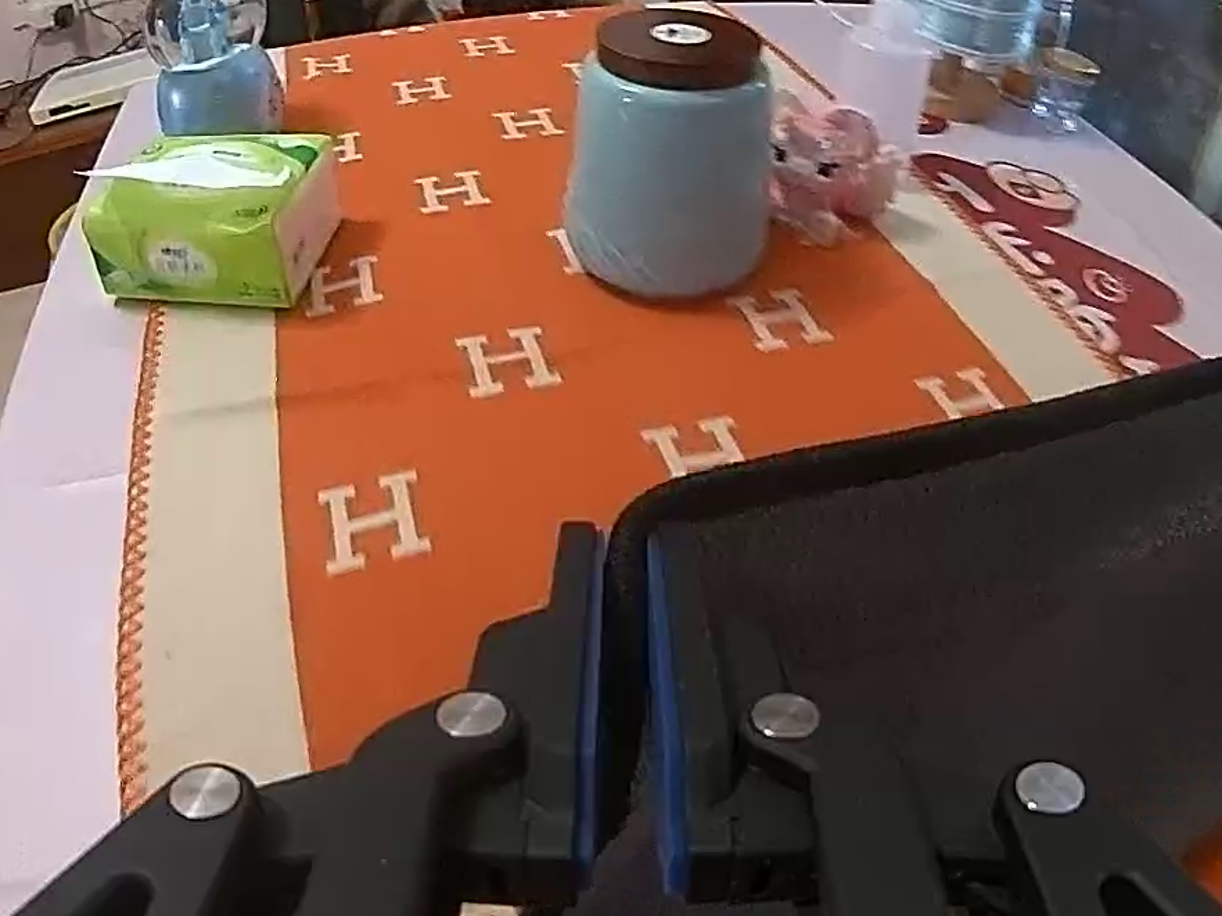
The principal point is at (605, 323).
**so where's the light blue jar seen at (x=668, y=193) relative to the camera? x, y, z please, in centimetres, axes x right, y down, z forward.**
(3.2, -7.2, 43.2)

**Where is the pink toy located with respect to the camera? Answer as x, y, z in centimetres, with axes x right, y down, z forward.**
(13.7, -10.6, 50.2)

**Identify the green tissue pack and give its position relative to the camera as x, y, z in centimetres, using the axes x right, y down, z forward.**
(-22.0, -6.4, 43.2)

